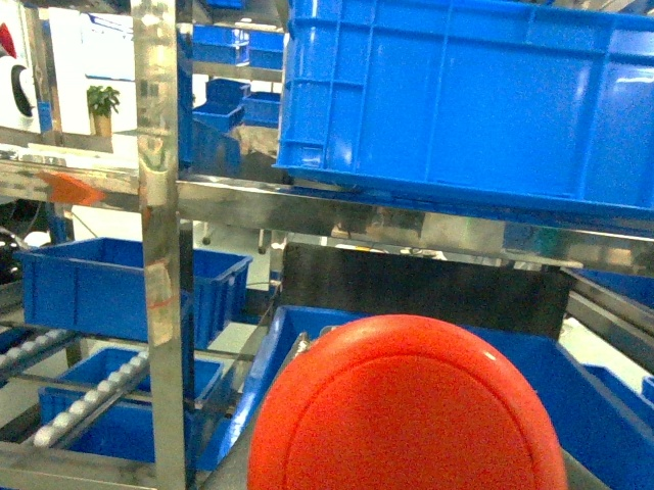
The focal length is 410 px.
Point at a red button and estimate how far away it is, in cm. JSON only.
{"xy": [410, 407], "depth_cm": 7.0}
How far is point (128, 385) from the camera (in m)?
0.813
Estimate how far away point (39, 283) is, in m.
0.858
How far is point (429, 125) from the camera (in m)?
0.352
